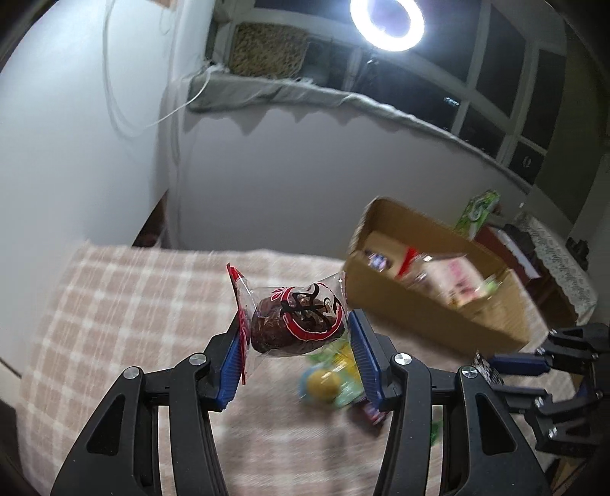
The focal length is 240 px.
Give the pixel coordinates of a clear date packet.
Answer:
(294, 317)

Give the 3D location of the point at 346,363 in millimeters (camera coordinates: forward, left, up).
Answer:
(186, -40, -95)

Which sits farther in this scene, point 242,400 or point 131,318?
point 131,318

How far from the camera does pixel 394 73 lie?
3.322ft

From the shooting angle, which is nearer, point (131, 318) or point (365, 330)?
point (365, 330)

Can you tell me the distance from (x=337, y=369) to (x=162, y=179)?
62.2 centimetres

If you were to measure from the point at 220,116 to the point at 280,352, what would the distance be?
1.951 feet

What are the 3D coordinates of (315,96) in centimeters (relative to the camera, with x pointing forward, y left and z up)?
(49.2, -3.8, 39.3)

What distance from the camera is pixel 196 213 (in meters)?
0.67

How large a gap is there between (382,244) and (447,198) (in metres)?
0.64

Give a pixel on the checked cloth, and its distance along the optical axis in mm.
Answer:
[114, 305], 178 mm

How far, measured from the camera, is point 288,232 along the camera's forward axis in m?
0.76

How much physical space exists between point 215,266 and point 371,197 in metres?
0.60

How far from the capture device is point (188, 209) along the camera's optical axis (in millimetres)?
657

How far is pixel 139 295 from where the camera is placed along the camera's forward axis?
196 mm

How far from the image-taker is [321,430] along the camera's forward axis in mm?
144

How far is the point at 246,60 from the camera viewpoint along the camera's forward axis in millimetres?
837

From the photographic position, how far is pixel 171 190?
1.985 ft

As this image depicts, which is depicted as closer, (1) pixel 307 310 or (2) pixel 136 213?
(1) pixel 307 310
